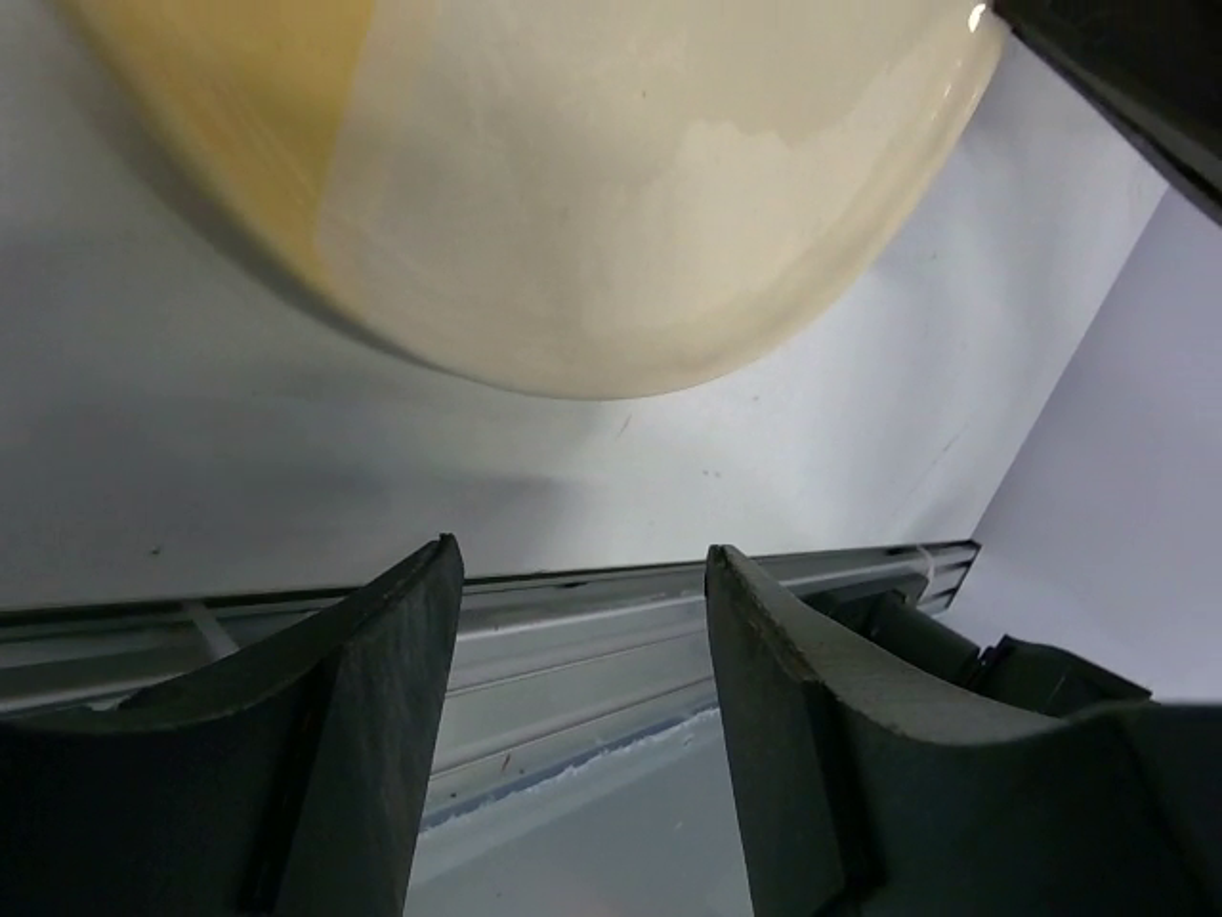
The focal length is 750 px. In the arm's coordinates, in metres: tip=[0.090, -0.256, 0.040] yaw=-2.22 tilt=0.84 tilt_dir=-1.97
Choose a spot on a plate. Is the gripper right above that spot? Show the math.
Plate: pixel (596, 199)
Spot straight below the gripper: (481, 483)
Offset right in the picture ≈ 0.033 m
Offset up in the picture ≈ 0.055 m
Picture right, in the arm's axes = (cos(yaw), sin(yaw)) = (cos(-2.22), sin(-2.22)) = (-0.605, -0.797)
Picture up, in the arm's axes = (-sin(yaw), cos(yaw)) = (0.797, -0.605)
Move = offset right · picture right + offset up · picture up = 0.033 · (-0.605, -0.797) + 0.055 · (0.797, -0.605) = (0.024, -0.060) m
Goal = tip + move = (0.090, -0.256) + (0.024, -0.060) = (0.114, -0.316) m
Length of the move = √(0.024² + (-0.060)²) = 0.065 m
Lined up (within 0.02 m)? 0.065 ≥ 0.02, so no
